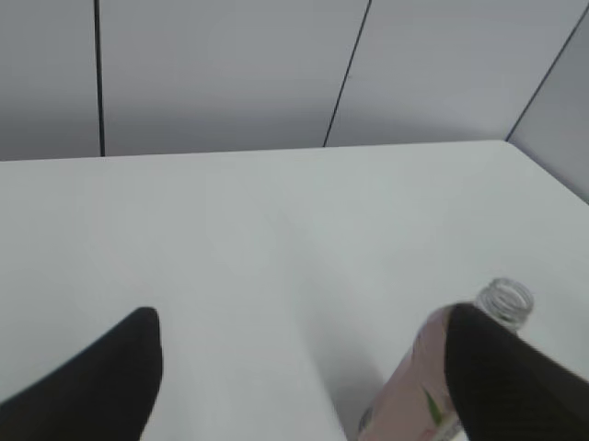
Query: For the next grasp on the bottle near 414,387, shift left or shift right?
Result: right
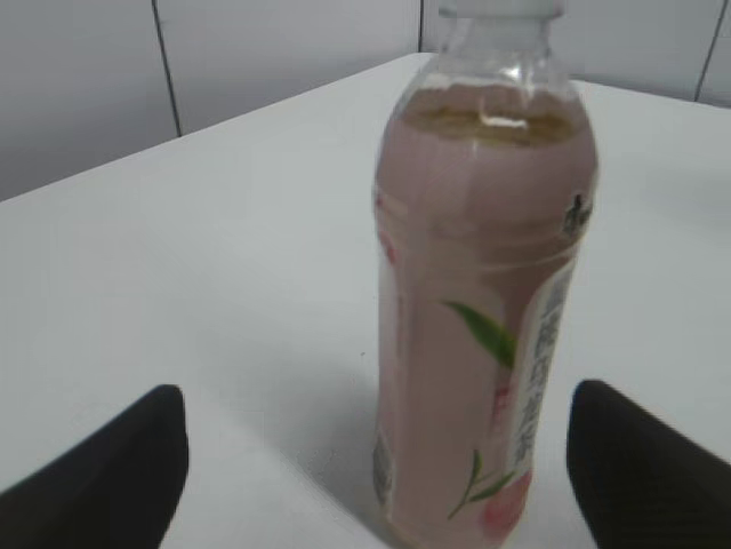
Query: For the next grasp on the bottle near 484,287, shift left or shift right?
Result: right
